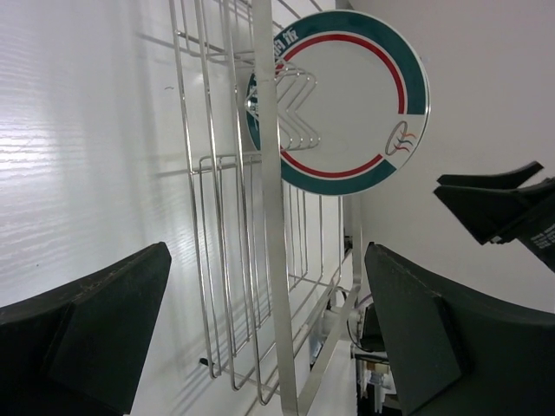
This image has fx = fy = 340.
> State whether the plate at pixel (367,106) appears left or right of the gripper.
right
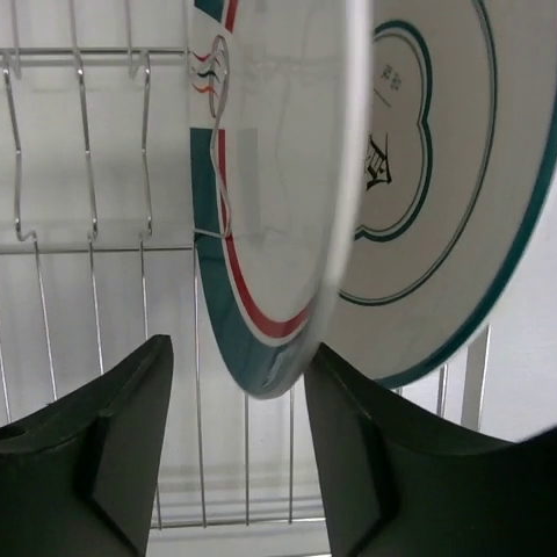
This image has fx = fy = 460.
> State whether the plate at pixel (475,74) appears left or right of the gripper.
right
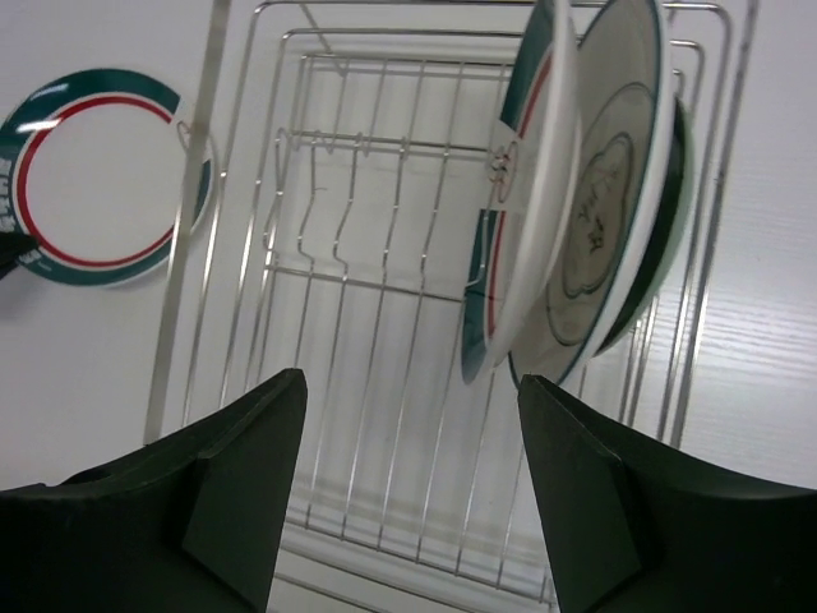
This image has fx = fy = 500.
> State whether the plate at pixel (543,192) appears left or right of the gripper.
right
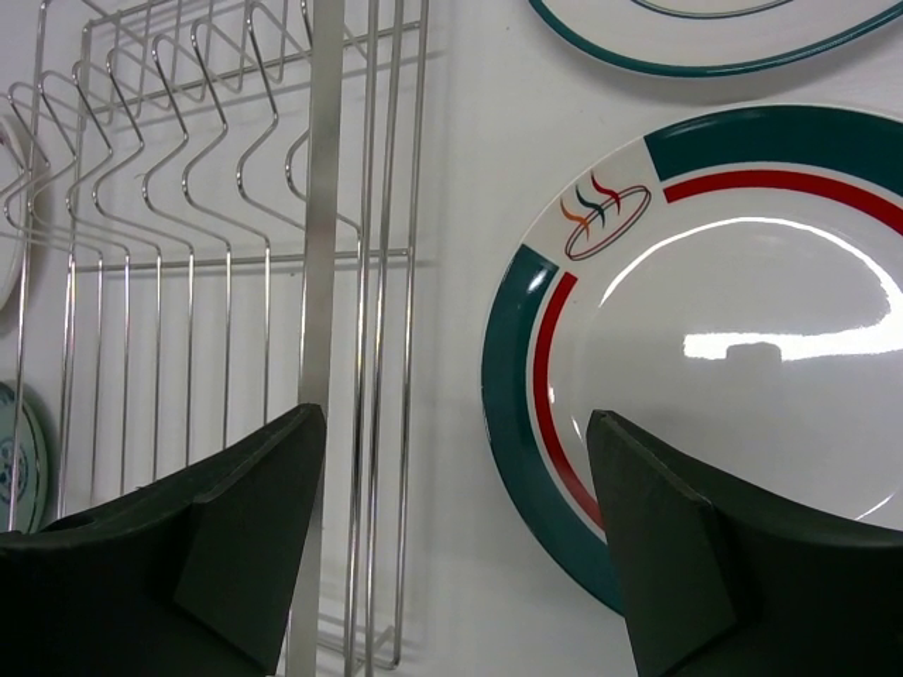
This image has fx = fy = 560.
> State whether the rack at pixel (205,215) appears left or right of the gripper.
left
